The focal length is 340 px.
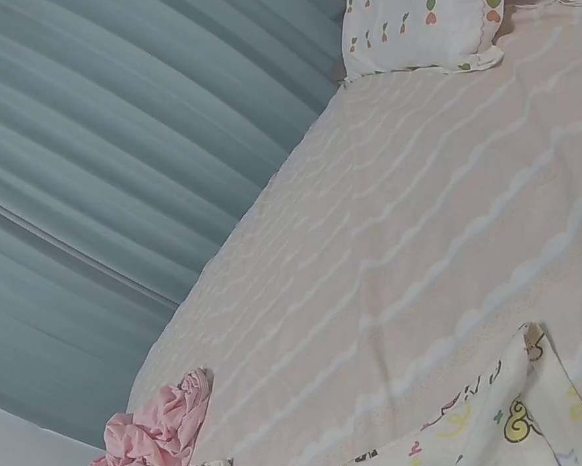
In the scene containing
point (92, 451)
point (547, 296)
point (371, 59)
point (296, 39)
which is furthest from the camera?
point (92, 451)

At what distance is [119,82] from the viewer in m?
1.35

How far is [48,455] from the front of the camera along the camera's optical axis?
6.178 feet

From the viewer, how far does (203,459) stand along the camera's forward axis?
465mm

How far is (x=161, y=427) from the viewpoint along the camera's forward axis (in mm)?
558

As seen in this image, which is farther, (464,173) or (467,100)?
(467,100)

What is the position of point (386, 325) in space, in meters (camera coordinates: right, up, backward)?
(0.090, -0.085, -0.306)

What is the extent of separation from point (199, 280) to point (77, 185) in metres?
0.78

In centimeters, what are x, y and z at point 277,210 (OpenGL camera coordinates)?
(-3.5, 5.7, -89.1)

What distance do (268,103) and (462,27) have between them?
1.07 m

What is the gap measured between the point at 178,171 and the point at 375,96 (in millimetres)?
1021

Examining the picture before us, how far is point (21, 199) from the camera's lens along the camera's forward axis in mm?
1465

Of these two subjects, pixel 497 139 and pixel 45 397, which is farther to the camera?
pixel 45 397

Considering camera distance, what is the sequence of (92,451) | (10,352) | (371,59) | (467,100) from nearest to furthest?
(467,100), (371,59), (10,352), (92,451)

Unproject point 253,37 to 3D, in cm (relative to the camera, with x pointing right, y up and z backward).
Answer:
(-15.9, 79.8, -135.3)

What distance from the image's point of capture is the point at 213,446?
0.46 m

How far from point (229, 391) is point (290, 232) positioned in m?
0.34

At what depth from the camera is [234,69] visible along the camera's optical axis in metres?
1.39

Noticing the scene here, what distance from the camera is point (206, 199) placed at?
1577mm

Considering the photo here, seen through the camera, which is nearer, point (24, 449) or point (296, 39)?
point (296, 39)

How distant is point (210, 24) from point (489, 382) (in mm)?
1538

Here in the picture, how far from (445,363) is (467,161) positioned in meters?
0.23

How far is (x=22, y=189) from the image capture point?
57.16 inches
